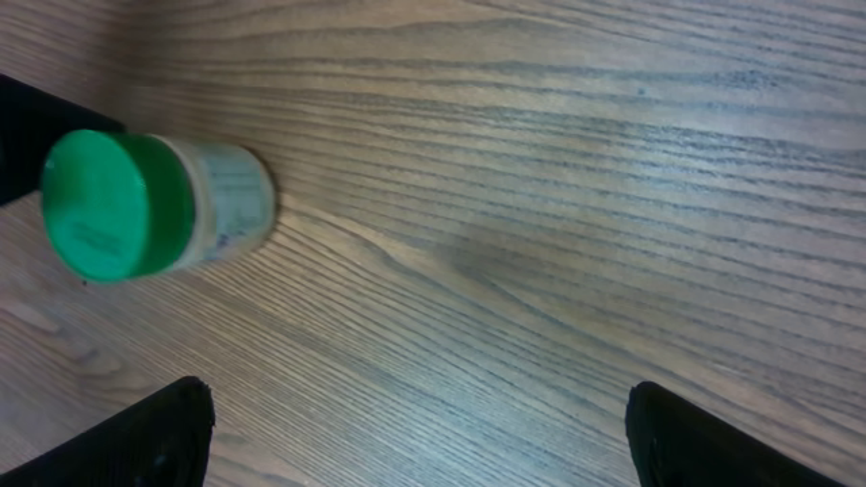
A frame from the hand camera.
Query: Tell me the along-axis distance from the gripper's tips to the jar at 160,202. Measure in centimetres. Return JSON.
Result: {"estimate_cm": 10.3}
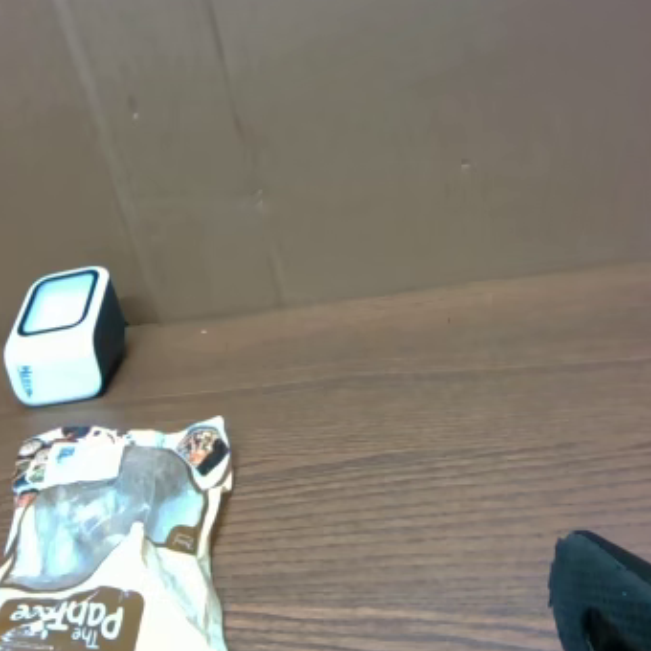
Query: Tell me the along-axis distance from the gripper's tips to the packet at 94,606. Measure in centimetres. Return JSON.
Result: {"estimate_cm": 13.7}
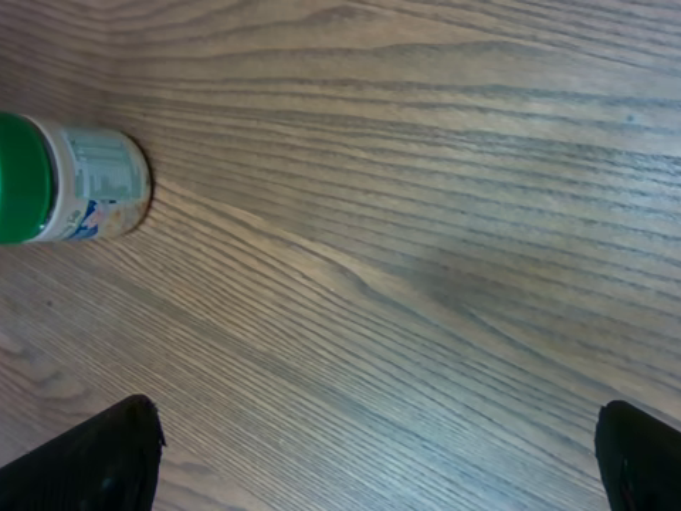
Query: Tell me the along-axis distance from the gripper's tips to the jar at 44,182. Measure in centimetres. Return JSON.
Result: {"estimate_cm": 14.3}
